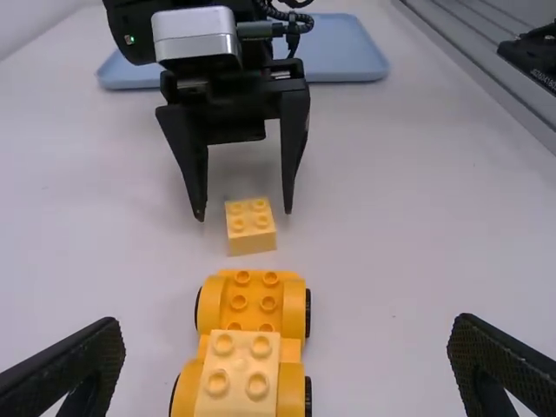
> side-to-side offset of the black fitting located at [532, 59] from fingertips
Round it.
Just about 26 centimeters to the right.
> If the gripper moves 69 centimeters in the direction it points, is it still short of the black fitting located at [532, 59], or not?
No.
